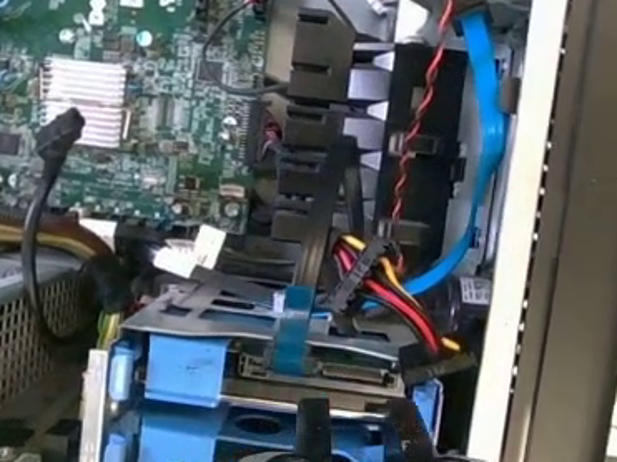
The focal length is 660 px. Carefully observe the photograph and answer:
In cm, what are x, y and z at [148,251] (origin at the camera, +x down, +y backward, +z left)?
(1.0, -31.4, 7.6)

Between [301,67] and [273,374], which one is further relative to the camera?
[301,67]

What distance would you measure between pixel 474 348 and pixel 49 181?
192 millimetres

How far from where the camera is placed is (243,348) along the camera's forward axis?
0.23 m

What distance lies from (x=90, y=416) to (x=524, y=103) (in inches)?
7.10

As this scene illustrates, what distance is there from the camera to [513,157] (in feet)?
0.68

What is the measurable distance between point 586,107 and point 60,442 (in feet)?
0.73

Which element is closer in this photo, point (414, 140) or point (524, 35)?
point (524, 35)

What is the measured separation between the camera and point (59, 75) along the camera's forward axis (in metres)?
0.35

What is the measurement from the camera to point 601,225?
8.09 inches

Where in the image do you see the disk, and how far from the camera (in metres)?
[195, 379], 0.227 metres

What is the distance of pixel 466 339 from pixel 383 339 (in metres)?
0.04

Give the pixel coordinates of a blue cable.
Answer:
(484,152)

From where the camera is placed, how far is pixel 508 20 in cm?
23.5

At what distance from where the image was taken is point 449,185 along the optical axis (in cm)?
27.4

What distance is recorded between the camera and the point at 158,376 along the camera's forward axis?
0.745 ft

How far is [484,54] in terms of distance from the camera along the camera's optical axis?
220mm

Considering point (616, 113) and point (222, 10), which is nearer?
point (616, 113)

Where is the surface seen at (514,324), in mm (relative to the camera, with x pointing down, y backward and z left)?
(30, -210, -66)
